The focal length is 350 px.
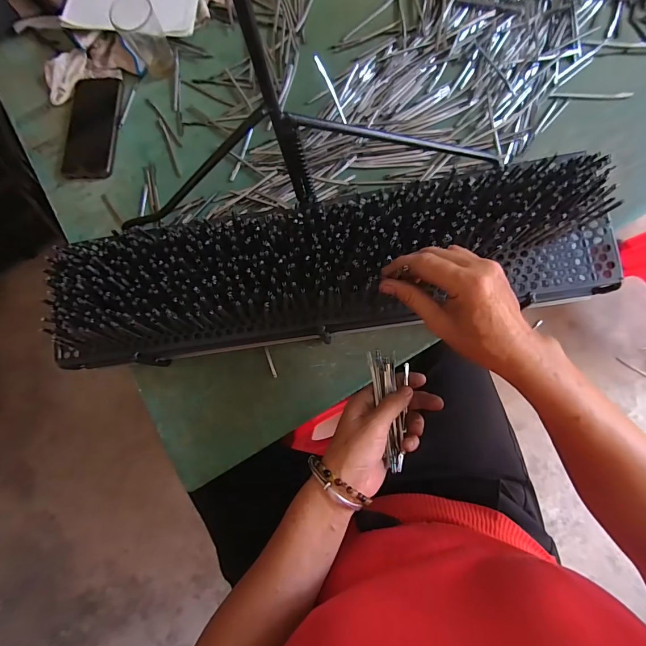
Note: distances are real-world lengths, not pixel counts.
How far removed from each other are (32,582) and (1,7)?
5.060 ft

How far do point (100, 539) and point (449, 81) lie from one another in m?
1.548

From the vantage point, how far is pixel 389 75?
0.499 m

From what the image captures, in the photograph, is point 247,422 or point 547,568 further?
point 247,422

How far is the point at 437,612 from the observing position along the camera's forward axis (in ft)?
0.788

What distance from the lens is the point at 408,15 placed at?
0.522 metres

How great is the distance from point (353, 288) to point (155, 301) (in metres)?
0.197

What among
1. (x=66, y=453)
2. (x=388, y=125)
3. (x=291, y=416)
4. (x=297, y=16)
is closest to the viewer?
(x=291, y=416)

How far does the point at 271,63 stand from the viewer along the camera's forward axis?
20.78 inches

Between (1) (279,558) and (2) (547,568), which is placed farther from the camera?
(1) (279,558)

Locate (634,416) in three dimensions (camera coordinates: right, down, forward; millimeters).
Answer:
(855, 256, 964)

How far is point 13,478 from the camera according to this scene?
1162 millimetres

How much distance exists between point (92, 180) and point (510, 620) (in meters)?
0.689

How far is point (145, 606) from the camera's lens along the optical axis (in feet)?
3.377

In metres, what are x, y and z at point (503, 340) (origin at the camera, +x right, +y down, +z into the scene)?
(0.133, 0.013, 0.260)

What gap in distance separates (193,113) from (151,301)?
35.1 centimetres

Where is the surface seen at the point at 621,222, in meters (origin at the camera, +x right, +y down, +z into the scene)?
(0.396, -0.133, 0.467)

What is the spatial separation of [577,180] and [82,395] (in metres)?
1.387

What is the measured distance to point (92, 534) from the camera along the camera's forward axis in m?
1.158

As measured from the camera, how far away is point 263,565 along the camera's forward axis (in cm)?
30.7

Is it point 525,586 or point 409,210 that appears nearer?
point 525,586

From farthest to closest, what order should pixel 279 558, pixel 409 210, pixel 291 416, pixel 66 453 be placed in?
pixel 66 453
pixel 291 416
pixel 409 210
pixel 279 558

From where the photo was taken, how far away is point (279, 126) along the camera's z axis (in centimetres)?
27.9
